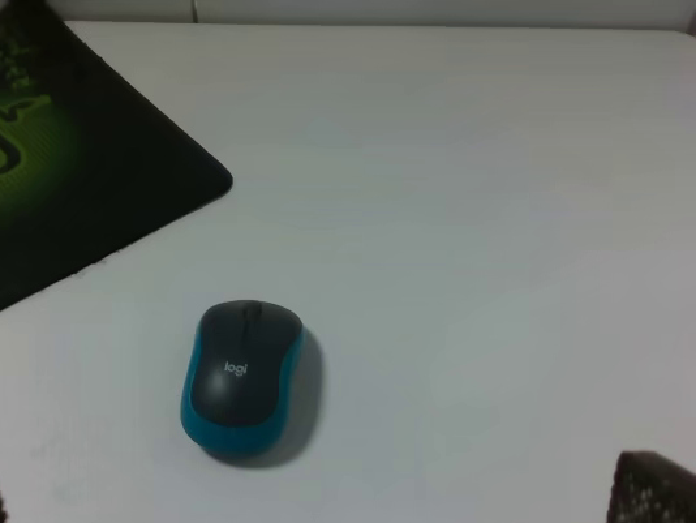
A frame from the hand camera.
estimated depth of the mouse at pixel (x=248, y=339): 40.2 cm
the mouse at pixel (x=248, y=339) est. width: 5.2 cm
